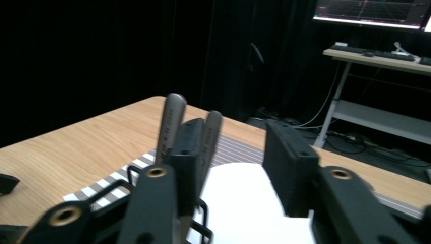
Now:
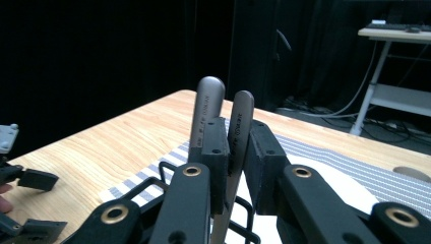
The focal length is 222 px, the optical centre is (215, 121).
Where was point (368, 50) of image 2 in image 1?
[332, 68]
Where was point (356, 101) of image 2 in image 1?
[321, 114]
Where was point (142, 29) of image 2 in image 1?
[118, 32]
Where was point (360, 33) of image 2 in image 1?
[325, 52]
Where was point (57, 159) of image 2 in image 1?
[18, 161]
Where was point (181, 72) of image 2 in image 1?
[156, 77]
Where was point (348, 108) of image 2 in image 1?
[313, 120]
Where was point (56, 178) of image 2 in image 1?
[17, 181]
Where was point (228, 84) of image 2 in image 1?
[202, 92]
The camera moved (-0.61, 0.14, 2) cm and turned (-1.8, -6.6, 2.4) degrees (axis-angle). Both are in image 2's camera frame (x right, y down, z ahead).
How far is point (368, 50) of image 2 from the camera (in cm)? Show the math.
Same point in image 1: (332, 68)
Lens distortion: small
Without the rotation = (332, 68) rotated by (1.8, 6.6, -2.4) degrees = (365, 51)
Parallax in x = 365 - 368 = -3 px, too small to triangulate
Depth ≈ 159.0 cm
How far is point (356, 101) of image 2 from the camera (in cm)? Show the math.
Same point in image 1: (321, 114)
Lens distortion: small
Without the rotation = (321, 114) rotated by (1.8, 6.6, -2.4) degrees = (354, 101)
Parallax in x = 354 - 356 = -2 px, too small to triangulate
Depth ≈ 174.1 cm
